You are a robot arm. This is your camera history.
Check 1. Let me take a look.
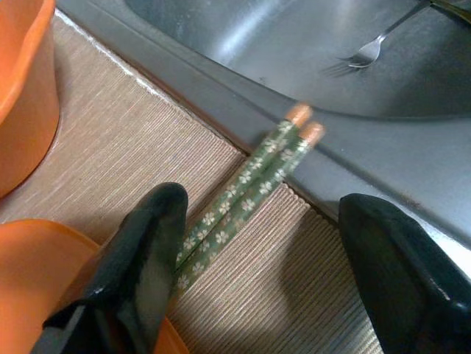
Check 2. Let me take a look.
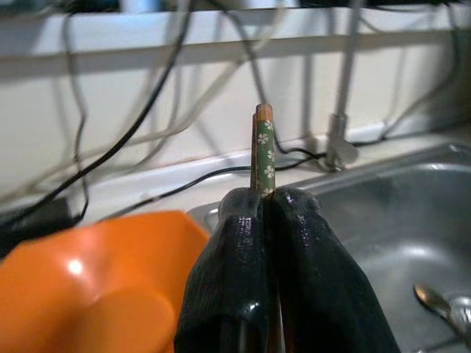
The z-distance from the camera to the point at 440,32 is 57 cm.
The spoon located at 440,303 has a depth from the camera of 51 cm.
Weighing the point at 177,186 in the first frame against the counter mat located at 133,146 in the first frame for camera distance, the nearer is the point at 177,186 in the first frame.
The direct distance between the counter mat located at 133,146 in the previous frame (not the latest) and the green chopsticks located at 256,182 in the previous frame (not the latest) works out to 8 cm.
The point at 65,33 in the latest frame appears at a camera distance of 33 cm.
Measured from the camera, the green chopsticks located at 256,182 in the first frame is 11 cm away.
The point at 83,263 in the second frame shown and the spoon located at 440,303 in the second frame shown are 54 cm apart.
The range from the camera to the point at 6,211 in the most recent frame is 39 cm.
